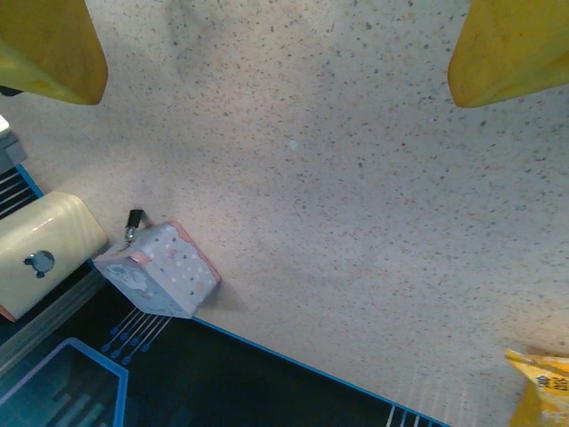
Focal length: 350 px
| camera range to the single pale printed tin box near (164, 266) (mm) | 476 |
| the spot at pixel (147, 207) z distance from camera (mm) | 525 |
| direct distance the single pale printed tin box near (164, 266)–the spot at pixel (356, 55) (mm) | 370 |
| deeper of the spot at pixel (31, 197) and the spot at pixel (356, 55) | spot at pixel (31, 197) |
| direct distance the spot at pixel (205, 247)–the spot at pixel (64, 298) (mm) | 570 |
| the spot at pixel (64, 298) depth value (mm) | 848 |
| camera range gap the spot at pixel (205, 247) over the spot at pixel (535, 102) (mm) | 307 |
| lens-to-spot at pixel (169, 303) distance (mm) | 502 |
